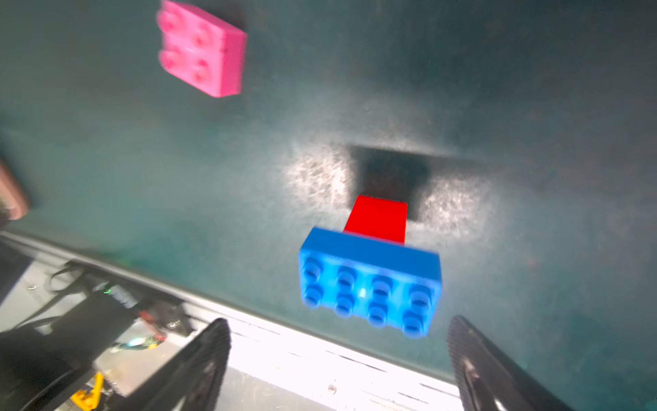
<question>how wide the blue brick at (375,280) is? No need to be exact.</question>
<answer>approx. 38 millimeters</answer>
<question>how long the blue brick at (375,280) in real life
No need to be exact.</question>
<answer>approx. 65 millimeters</answer>
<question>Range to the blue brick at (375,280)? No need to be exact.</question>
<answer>approx. 105 millimeters</answer>
